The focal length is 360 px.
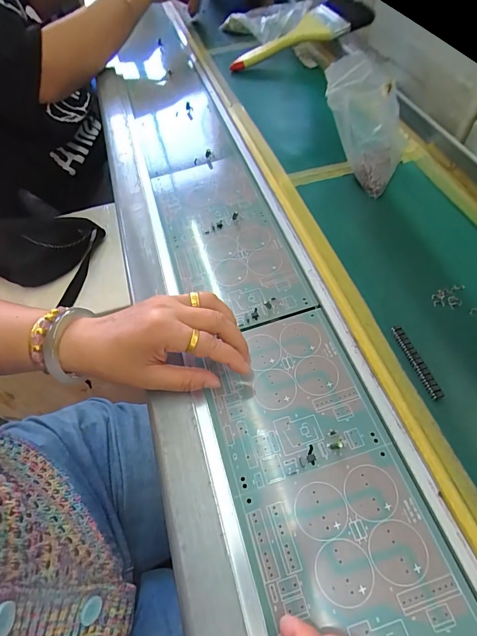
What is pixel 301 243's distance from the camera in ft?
1.231

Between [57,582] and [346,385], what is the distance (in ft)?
0.822

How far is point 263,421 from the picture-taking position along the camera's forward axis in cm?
28.7

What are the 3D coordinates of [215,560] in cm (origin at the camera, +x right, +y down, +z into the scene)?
(-1.5, 15.6, 23.4)

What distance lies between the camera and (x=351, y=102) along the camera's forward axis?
369 millimetres

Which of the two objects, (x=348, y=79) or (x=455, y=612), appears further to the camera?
(x=348, y=79)

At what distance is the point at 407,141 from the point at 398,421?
1.120 ft

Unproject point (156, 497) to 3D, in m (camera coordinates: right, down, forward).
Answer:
(-0.091, 0.199, 0.403)

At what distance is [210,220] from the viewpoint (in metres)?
0.415

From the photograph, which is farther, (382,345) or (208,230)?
(208,230)

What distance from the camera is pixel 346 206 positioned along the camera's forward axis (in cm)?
38.8

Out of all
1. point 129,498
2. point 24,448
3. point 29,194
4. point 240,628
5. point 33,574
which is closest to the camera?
point 240,628

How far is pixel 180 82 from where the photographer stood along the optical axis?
2.144 ft

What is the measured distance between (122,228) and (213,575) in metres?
0.341

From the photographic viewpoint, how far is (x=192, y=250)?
39.6cm

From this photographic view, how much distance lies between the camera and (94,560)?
28.7 cm

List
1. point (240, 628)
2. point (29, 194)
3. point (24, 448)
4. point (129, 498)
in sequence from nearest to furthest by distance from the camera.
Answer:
point (240, 628)
point (24, 448)
point (129, 498)
point (29, 194)

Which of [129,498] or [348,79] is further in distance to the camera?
[129,498]

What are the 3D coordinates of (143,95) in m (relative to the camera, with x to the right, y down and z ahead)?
(-0.173, -0.405, 0.659)

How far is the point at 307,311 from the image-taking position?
1.108 feet

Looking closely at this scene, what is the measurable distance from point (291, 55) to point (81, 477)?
0.664 m

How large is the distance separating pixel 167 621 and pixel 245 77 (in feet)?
2.321

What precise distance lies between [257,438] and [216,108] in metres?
0.488
